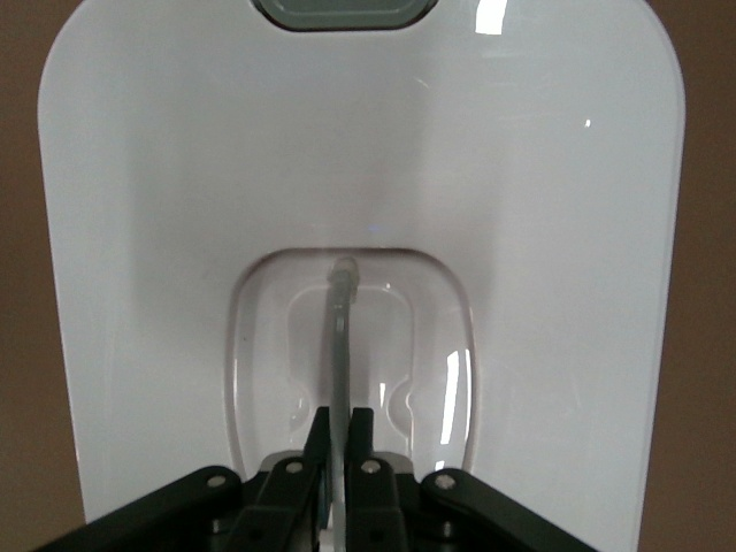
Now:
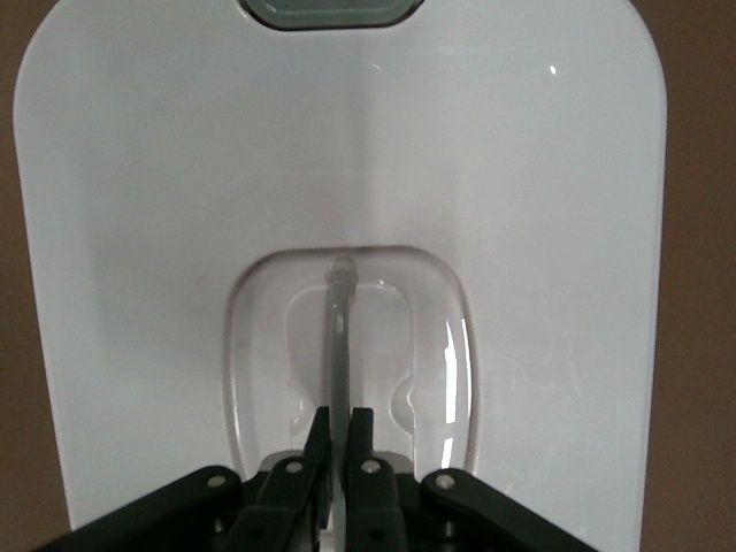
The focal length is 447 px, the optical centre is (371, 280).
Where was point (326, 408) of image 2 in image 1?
on the gripper
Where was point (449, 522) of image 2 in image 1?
on the gripper
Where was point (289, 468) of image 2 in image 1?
on the gripper
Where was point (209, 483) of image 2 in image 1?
on the gripper
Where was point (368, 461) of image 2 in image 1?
on the gripper
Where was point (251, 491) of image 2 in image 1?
on the gripper
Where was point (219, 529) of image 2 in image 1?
on the gripper
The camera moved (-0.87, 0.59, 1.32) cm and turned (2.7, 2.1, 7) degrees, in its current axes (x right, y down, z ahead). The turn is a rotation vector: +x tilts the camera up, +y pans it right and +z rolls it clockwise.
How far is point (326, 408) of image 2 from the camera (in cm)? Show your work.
Match in image 1: it moves with the camera, so can't triangulate
Estimated depth ≈ 16.0 cm
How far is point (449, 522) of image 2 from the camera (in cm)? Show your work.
Match in image 1: it moves with the camera, so can't triangulate
Estimated depth ≈ 10.3 cm
